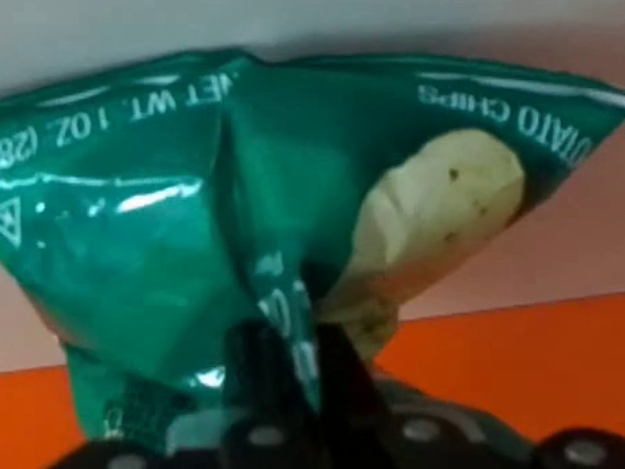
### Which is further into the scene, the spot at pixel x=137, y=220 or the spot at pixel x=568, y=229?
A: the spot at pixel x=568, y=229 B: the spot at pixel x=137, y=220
A

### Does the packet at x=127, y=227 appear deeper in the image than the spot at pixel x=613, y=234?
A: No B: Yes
A

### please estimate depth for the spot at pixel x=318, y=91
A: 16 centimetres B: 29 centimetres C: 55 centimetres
A

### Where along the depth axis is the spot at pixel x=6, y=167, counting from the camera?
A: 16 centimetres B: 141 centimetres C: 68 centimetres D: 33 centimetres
A

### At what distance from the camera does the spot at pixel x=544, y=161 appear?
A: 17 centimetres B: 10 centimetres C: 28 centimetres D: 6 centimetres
A

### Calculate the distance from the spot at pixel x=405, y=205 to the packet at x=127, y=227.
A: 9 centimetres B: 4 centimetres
B

